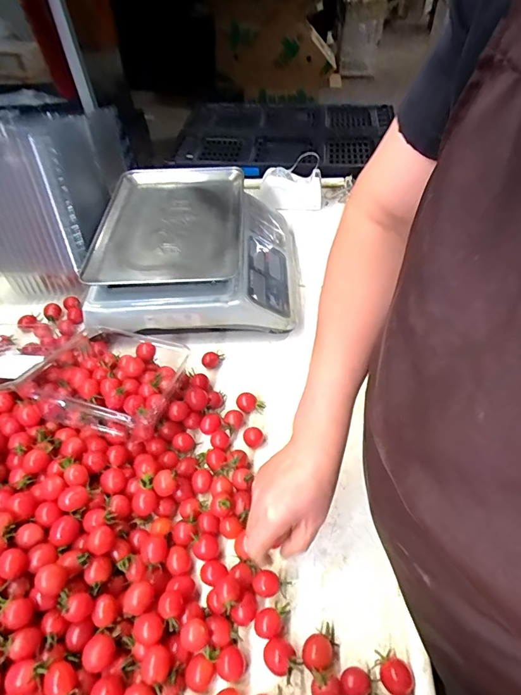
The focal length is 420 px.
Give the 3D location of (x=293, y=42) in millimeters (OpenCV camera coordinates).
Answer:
(190, -1745, 2419)

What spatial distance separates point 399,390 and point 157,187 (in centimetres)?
67.9

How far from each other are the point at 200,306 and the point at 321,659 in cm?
45.4

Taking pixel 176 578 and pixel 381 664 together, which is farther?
pixel 176 578

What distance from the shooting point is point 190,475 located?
21.35 inches

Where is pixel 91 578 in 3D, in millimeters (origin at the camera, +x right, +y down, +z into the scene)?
(-177, 242, 442)

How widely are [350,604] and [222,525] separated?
16.1 centimetres

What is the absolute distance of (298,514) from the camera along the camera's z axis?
398 millimetres

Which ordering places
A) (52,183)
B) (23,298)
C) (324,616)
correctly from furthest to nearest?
1. (23,298)
2. (52,183)
3. (324,616)

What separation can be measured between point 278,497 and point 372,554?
16.7 centimetres

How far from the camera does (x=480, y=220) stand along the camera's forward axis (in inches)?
8.48

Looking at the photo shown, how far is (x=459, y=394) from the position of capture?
0.703ft

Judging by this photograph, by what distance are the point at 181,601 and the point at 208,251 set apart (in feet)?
1.531

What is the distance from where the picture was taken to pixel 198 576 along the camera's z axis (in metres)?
0.471

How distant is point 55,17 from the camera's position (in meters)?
0.715

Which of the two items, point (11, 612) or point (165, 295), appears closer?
point (11, 612)

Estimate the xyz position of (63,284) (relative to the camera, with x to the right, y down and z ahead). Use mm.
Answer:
(-355, -113, 761)

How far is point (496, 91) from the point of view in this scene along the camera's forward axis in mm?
212

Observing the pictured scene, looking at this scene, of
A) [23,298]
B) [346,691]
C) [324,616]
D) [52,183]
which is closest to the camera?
[346,691]

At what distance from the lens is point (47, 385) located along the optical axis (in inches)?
23.48

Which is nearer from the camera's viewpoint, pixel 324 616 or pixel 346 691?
pixel 346 691

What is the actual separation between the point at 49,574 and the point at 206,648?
0.170 meters

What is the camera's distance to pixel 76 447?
20.67 inches
